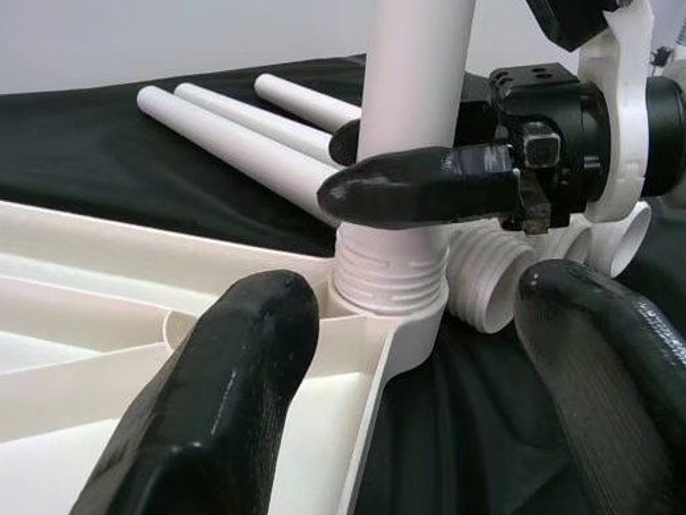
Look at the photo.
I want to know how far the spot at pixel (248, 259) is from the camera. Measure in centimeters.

26.9

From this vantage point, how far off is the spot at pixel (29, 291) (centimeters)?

24.3

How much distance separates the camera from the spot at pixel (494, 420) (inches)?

9.8

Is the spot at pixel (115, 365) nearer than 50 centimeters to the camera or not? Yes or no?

yes

